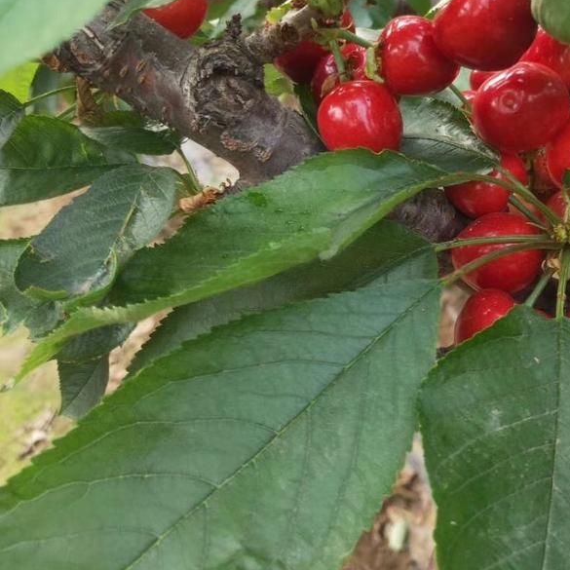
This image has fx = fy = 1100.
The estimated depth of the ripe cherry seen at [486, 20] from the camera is 10.0 in.
